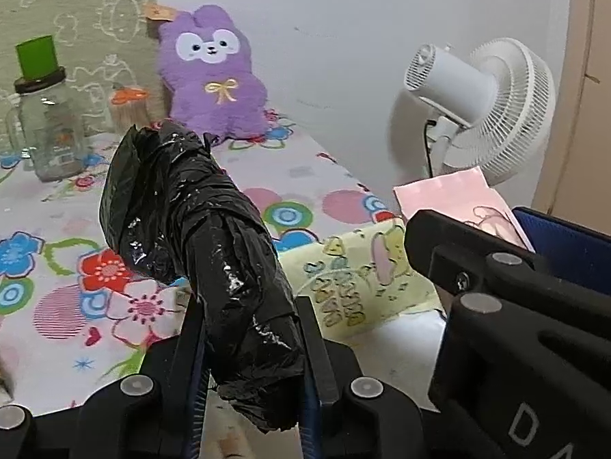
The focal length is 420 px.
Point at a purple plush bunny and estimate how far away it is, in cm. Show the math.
Location: (203, 50)
Edge pixels: (170, 87), (251, 65)
Span in the image = sqrt((251 - 170)**2 + (87 - 65)**2) = 84 px
Real span ~ 11.5 cm
Distance from the camera = focal length * real span / span in the image = 420 * 11.5 / 84 = 57.5 cm
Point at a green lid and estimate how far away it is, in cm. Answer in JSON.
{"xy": [35, 53], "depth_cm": 44.9}
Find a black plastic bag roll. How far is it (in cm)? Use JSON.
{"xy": [172, 214], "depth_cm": 10.7}
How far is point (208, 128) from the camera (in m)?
0.55
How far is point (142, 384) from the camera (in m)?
0.07
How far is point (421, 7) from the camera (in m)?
0.72
